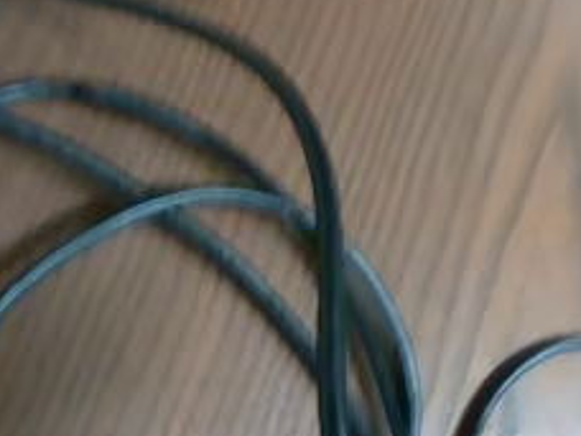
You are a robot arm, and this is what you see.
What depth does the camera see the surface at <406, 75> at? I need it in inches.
10.4 in
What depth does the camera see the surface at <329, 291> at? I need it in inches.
9.1 in
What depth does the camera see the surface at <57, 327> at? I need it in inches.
8.4 in
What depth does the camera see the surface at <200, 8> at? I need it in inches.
9.9 in
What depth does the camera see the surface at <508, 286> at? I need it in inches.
9.8 in
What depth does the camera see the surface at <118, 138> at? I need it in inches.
9.2 in
